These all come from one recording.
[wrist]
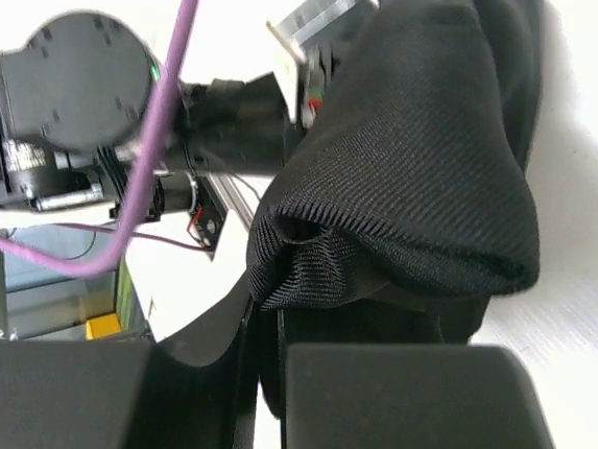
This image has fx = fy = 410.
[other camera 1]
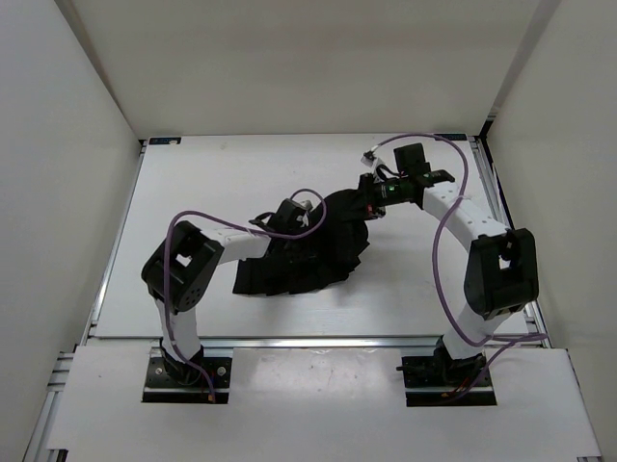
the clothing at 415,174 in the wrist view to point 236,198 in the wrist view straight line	0.47 m.
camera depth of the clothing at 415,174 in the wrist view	0.08 m.
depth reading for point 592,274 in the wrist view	0.22 m.
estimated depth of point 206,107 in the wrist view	0.23 m.
